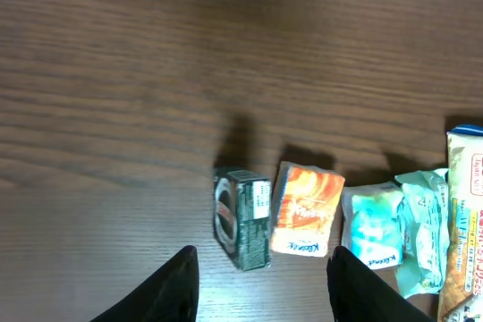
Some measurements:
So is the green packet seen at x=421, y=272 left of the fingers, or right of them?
right
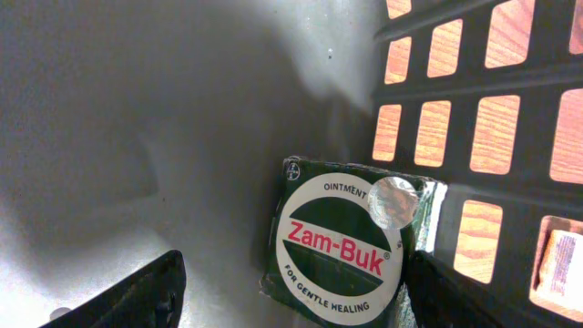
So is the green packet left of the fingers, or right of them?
right
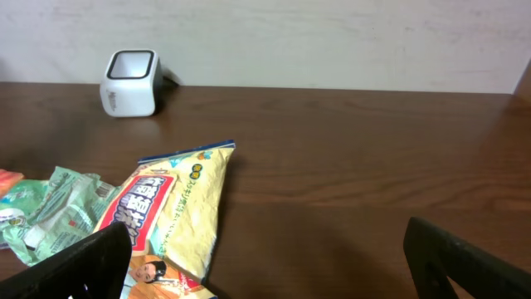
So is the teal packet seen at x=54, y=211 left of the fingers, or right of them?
left
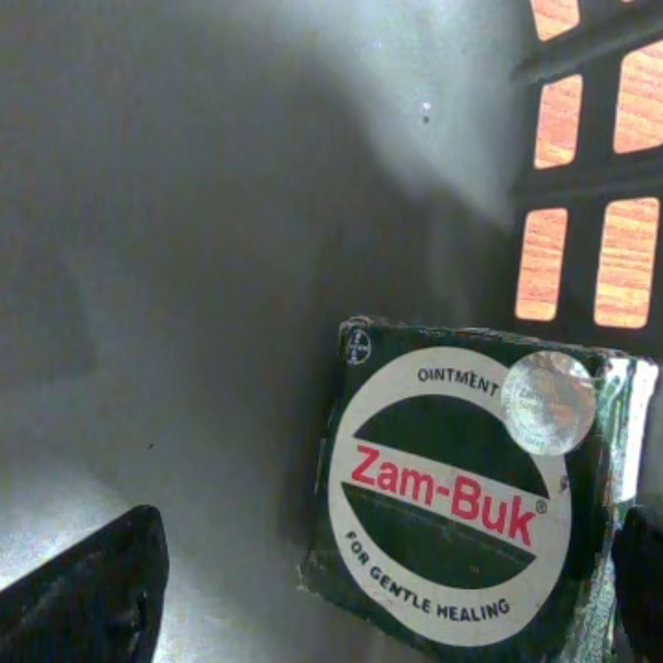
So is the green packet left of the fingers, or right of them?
right
